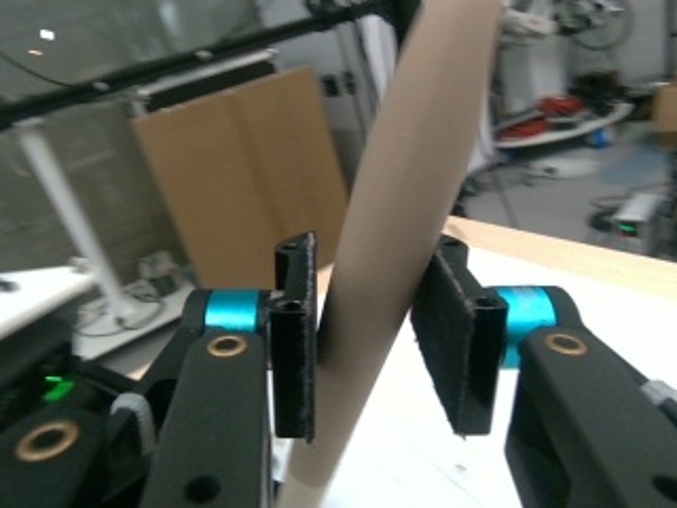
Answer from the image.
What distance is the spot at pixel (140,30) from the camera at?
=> Around 2.32 m.
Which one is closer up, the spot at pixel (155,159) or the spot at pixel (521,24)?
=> Pretty sure it's the spot at pixel (155,159).
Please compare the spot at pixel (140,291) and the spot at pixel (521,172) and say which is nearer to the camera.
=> Going with the spot at pixel (140,291).
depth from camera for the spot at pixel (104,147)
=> Close to 2.24 m.
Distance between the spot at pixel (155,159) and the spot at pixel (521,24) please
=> Around 2.04 m.
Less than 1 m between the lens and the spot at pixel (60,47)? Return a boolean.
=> False
